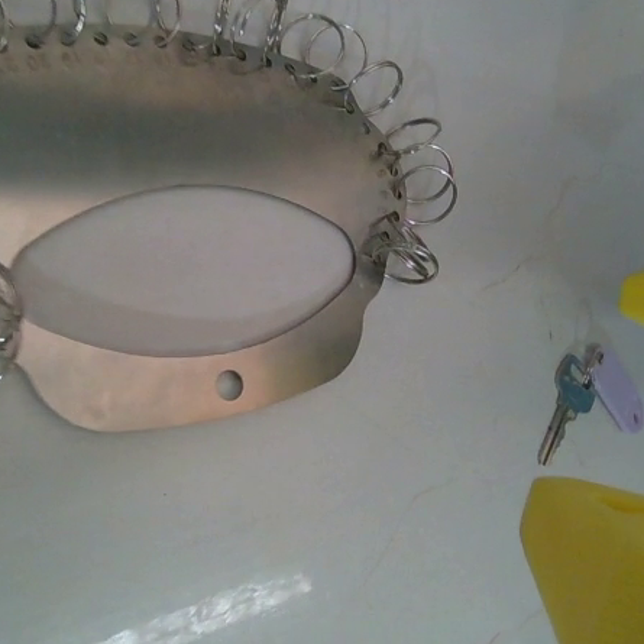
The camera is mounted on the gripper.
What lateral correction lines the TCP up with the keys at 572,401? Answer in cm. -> right: 14.3 cm
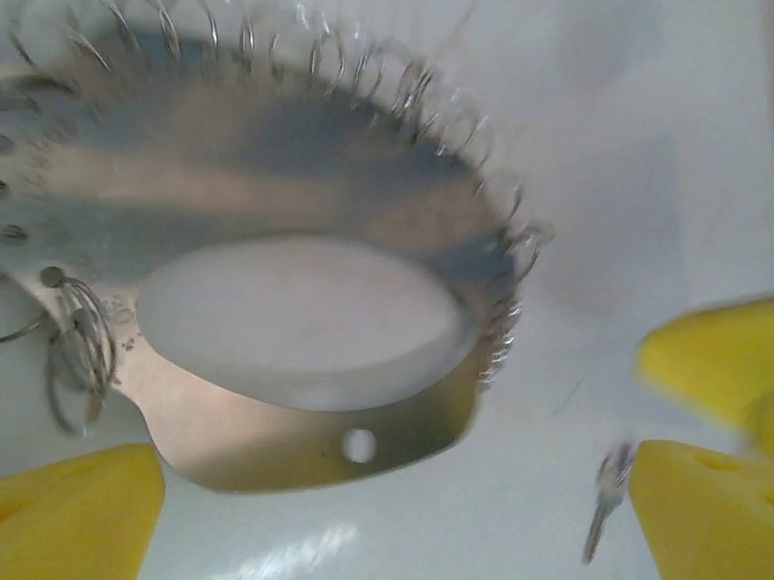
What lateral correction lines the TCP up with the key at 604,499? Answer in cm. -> right: 11.0 cm
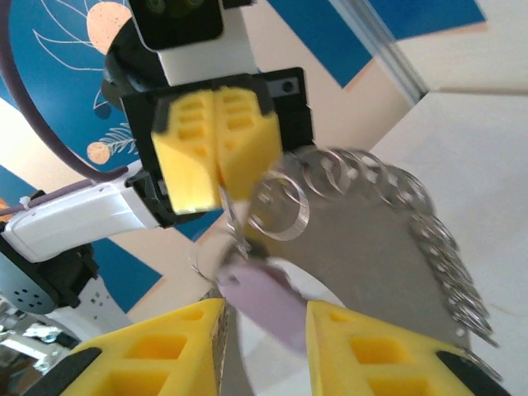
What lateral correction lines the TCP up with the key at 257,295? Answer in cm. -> left: 0.3 cm
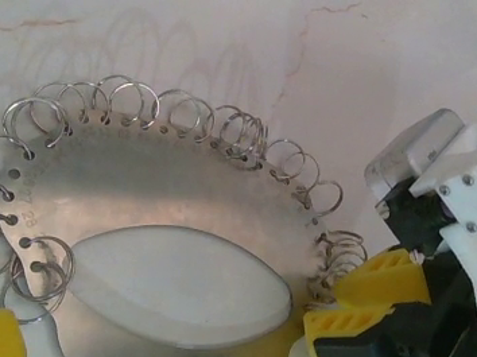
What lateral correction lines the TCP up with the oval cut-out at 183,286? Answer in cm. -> left: 4.4 cm
